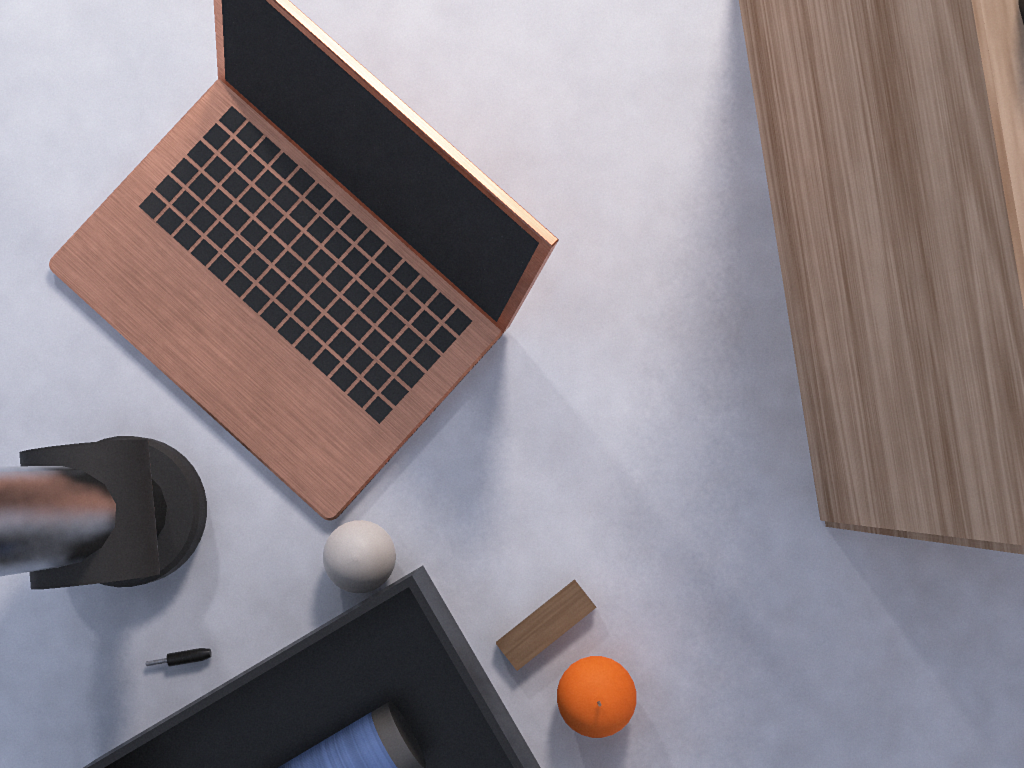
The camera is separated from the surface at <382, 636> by 1.092 metres.
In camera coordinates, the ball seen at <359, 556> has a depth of 1.044 metres.
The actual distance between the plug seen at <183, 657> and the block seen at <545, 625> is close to 0.287 metres.
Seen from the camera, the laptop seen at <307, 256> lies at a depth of 1.104 metres.
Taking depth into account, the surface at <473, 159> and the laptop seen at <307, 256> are 0.157 metres apart.
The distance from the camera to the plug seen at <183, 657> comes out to 1.084 metres.
